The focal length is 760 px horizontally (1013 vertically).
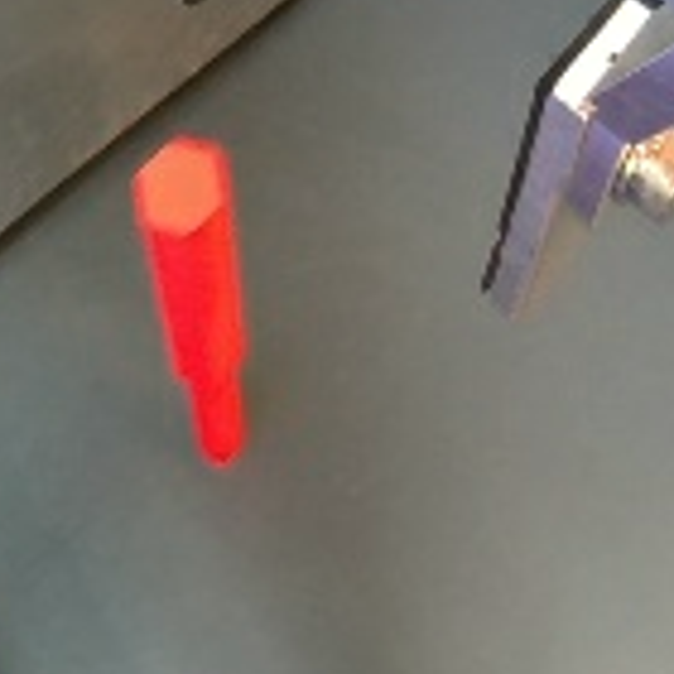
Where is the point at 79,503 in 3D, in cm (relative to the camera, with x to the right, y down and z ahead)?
(-8.5, 4.1, 25.0)

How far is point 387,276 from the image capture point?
290 mm

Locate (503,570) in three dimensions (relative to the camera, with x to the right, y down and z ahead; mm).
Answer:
(52, 55, 246)

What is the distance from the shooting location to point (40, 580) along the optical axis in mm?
239

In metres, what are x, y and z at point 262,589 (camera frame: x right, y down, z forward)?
(-0.024, 0.059, 0.241)

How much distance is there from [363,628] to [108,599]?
3.13 inches

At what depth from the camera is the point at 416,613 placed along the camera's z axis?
0.788ft

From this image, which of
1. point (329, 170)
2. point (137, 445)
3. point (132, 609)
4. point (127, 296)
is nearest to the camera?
point (132, 609)

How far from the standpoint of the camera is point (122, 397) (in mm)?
266

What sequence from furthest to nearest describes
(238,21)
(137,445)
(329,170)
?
(238,21), (329,170), (137,445)

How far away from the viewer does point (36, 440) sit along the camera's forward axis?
0.848ft

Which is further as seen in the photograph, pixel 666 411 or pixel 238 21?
pixel 238 21

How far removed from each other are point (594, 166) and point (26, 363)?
0.22 metres

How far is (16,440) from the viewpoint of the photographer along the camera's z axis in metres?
0.26

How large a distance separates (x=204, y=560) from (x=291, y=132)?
143 millimetres

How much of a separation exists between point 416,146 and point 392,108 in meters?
0.02

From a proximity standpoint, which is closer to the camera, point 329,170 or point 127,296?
point 127,296

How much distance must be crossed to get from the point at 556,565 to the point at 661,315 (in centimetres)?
8.9

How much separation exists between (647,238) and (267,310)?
0.15 metres

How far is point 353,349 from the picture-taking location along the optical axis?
0.28 metres

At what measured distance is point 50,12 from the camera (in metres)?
0.28

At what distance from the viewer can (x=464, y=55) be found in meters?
0.34

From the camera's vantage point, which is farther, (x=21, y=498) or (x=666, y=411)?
(x=666, y=411)
